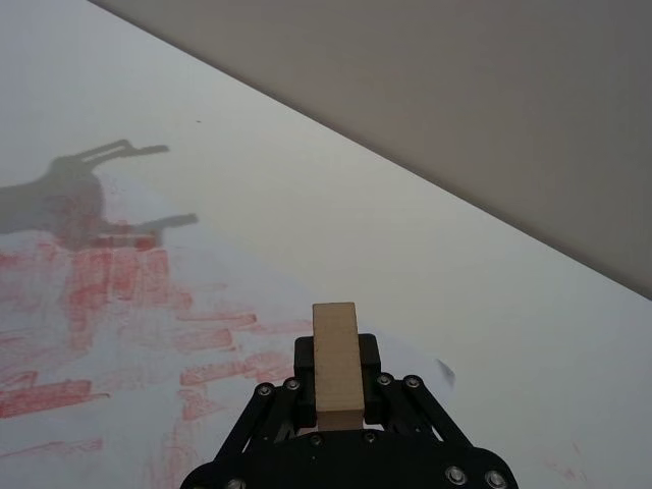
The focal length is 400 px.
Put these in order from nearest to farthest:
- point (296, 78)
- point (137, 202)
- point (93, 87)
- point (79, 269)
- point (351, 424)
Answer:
point (351, 424)
point (79, 269)
point (137, 202)
point (93, 87)
point (296, 78)

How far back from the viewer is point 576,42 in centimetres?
26.6

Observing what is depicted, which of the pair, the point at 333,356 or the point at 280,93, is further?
the point at 280,93

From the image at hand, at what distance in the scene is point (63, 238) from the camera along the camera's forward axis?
0.271 m

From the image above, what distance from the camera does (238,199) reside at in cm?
31.5

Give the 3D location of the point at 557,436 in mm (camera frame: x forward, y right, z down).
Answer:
(236, 138, 114)

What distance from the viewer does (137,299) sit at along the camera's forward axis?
0.250 metres

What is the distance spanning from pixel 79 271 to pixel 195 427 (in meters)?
0.129

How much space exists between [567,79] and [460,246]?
0.456ft

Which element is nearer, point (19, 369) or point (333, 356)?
point (333, 356)

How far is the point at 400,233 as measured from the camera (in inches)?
12.56

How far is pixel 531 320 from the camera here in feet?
0.930

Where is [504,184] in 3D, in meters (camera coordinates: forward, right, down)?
(0.353, 0.158, -0.053)

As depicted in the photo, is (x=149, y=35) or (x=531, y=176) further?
(x=149, y=35)

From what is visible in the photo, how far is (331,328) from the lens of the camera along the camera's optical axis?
0.511 ft

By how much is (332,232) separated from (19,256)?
0.211 m

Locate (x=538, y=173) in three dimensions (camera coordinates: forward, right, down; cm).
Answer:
(32.9, 17.6, -5.9)

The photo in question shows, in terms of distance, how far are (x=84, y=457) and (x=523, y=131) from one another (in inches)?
14.16

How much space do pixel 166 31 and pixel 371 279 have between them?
41.7 centimetres

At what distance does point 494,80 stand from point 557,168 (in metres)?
0.086

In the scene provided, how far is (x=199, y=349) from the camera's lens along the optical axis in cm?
23.6

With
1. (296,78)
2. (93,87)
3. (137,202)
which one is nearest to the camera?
(137,202)

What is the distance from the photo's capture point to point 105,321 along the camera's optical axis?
0.784 feet
